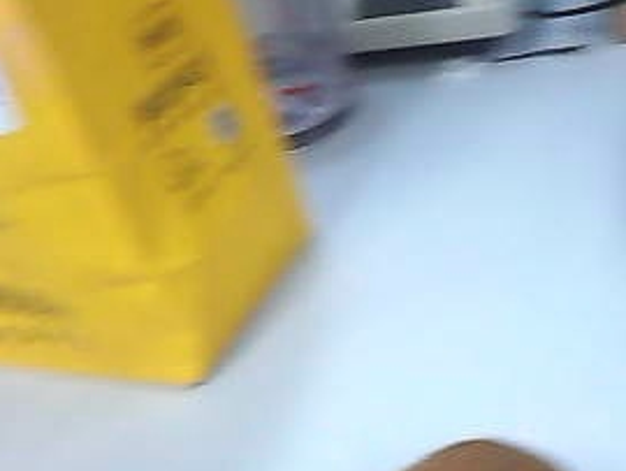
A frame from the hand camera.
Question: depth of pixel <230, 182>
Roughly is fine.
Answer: 396 millimeters or so.

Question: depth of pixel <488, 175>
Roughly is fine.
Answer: 454 millimeters or so.

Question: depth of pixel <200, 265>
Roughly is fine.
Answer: 383 millimeters or so.

